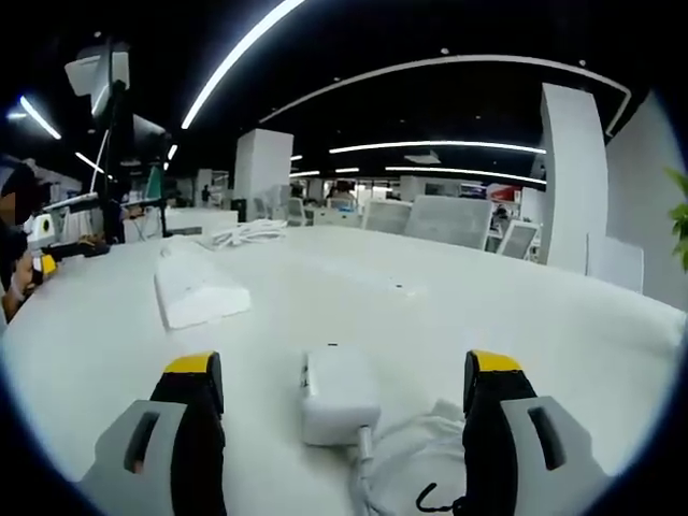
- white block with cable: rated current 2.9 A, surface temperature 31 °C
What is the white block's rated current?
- The white block's rated current is 2.9 A.
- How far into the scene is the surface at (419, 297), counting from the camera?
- approximately 0.300m
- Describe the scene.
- A wide-angle view looks across a white table in an open office with a dark ceiling and long strip lights. Two gripper fingers with yellow tips are in the foreground, with a white block and its cable between them. Chairs, pillars and desks are visible beyond the table.
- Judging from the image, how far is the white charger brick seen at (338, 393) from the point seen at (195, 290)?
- approximately 0.168m
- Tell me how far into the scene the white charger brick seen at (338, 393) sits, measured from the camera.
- approximately 0.085m
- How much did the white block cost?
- I can't tell its price from the photo.
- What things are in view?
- A white table with a white charger-like block, white cables and a long white object, plus gripper fingers, office chairs, pillars, ceiling lights and some green leaves.
